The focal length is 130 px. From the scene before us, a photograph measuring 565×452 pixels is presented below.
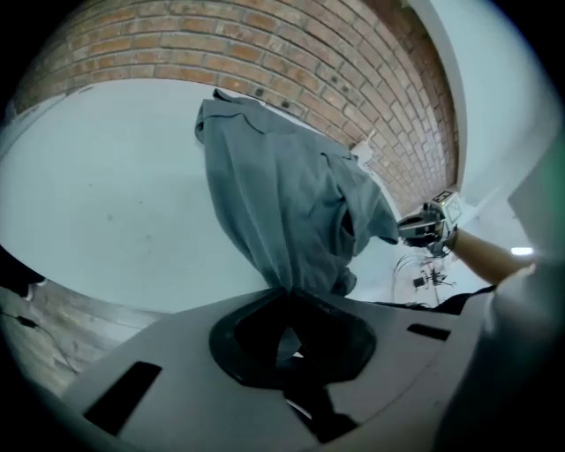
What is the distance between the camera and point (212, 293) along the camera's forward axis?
4.03 inches

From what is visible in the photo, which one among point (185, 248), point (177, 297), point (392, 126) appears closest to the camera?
point (177, 297)

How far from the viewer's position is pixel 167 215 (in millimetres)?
106

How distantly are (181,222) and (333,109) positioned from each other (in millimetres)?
652

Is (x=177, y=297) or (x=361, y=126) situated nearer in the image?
(x=177, y=297)

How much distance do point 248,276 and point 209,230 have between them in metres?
0.061

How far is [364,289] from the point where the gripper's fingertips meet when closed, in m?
0.196

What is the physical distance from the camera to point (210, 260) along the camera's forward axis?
11.2cm

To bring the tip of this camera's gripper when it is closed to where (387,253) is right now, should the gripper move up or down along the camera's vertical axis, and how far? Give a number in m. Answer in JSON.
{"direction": "down", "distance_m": 0.030}

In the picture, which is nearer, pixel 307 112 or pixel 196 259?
pixel 196 259

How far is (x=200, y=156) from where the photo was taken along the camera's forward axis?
153 mm

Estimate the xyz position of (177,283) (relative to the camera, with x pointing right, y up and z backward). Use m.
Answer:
(-0.092, -0.050, -0.090)

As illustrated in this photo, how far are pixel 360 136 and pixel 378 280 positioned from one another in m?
0.665

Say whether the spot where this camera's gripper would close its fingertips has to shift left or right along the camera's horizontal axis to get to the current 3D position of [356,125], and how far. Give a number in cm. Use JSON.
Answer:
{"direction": "right", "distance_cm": 32.4}

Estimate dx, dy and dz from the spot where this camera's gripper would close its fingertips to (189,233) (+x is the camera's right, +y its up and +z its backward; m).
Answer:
(-0.101, 0.045, -0.002)

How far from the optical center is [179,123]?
162 millimetres

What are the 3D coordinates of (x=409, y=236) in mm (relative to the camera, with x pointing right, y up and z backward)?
(304, -27, -256)

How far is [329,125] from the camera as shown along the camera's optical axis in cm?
50.0

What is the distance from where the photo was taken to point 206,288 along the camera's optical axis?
10.1 centimetres

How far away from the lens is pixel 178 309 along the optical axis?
0.080 m

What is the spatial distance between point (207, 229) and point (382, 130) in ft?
2.787

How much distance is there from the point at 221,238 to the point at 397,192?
1.437m

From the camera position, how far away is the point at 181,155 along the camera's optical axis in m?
0.139

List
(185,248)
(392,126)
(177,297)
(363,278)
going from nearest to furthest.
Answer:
(177,297)
(185,248)
(363,278)
(392,126)

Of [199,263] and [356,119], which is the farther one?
[356,119]

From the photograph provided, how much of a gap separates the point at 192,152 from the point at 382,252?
1.516 ft

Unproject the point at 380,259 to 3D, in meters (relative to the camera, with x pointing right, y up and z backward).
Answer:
(0.240, -0.087, -0.291)
